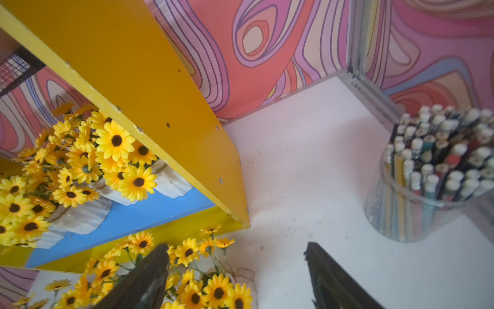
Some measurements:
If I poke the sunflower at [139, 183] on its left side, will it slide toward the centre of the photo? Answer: Yes
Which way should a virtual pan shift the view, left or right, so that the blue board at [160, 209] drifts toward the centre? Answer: Left
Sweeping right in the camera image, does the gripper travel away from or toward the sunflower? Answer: Away from
